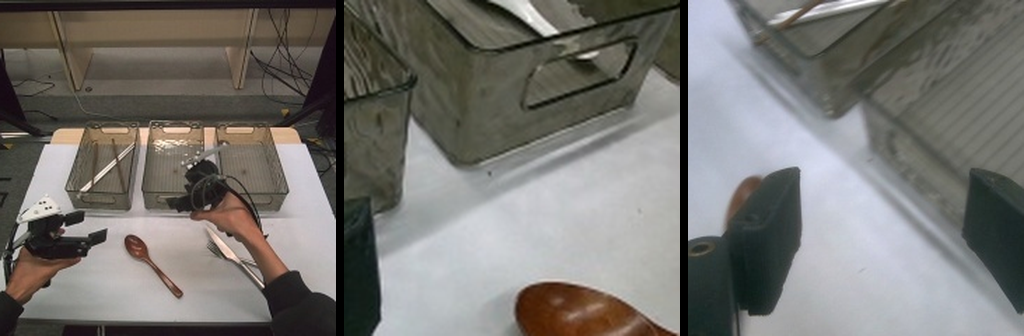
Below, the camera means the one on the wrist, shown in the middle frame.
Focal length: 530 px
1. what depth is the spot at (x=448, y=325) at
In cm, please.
22.8 centimeters, roughly.
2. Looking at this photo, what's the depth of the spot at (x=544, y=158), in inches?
It's roughly 12.3 inches from the lens.
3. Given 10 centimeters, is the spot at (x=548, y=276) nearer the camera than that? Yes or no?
no
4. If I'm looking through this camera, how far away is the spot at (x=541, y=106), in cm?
Roughly 29.6 centimeters from the viewpoint.
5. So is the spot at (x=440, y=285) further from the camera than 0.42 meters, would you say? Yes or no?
no
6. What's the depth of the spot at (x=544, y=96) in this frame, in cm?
The depth is 34.5 centimeters.
